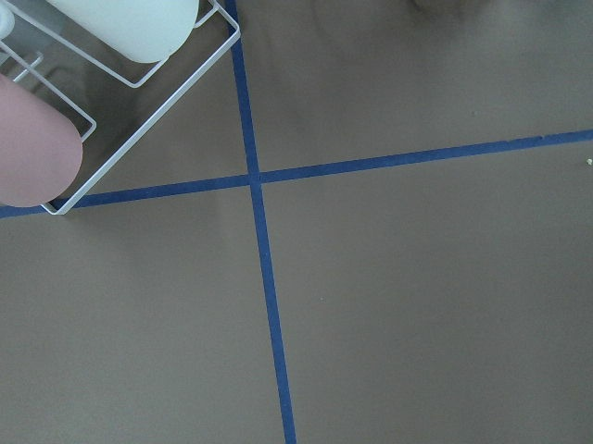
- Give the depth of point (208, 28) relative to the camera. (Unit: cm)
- 37.9 cm.
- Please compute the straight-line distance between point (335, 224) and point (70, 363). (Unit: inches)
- 10.5 in.
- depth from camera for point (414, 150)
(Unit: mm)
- 392 mm.
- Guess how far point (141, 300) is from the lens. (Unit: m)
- 0.385 m.
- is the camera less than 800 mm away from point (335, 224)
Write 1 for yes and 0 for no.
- 1
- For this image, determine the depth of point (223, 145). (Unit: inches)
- 15.1 in.
